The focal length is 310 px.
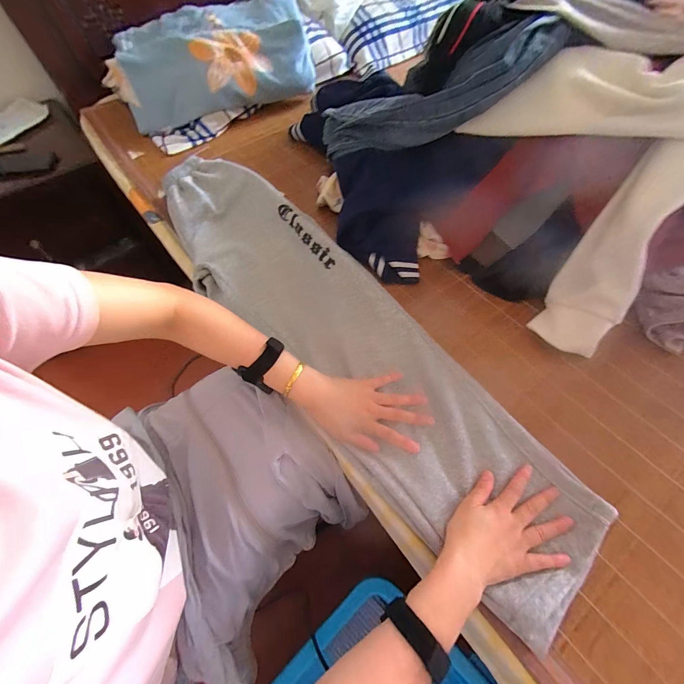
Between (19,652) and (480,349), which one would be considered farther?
(480,349)

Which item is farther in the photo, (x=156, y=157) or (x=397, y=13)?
(x=397, y=13)

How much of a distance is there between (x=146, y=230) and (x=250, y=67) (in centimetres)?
52.7

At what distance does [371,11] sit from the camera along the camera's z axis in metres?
0.943

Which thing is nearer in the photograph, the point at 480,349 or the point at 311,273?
the point at 480,349

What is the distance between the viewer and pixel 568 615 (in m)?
0.345

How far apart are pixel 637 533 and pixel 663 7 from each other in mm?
714

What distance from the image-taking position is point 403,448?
419mm

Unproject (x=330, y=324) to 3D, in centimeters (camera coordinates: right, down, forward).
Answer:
(-2.0, -2.9, 52.3)

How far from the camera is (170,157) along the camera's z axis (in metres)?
0.762

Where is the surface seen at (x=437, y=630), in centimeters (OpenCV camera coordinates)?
(8.8, 26.5, 28.5)

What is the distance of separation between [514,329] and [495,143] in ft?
0.977

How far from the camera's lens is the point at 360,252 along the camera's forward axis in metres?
0.586

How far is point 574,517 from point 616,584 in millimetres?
81

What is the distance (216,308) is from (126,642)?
31.9cm

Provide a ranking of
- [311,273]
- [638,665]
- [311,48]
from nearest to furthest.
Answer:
[638,665] < [311,273] < [311,48]

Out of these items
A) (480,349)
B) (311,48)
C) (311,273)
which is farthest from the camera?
(311,48)

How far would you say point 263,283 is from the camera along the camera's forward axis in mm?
565

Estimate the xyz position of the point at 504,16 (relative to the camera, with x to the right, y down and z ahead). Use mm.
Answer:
(228, -457, 435)

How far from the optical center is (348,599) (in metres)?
0.463

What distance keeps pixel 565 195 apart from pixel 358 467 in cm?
52.9

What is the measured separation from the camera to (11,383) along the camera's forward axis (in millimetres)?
226

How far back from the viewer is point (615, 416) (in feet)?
1.470
